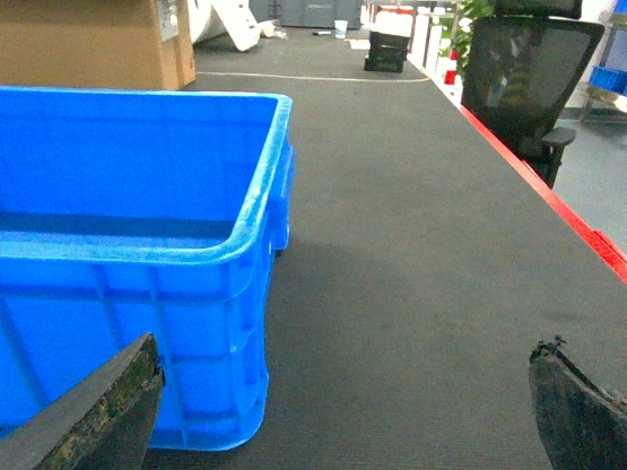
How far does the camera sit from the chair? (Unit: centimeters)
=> 190.5
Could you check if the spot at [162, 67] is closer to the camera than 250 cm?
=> yes
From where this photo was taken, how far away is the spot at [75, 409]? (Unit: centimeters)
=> 7.1
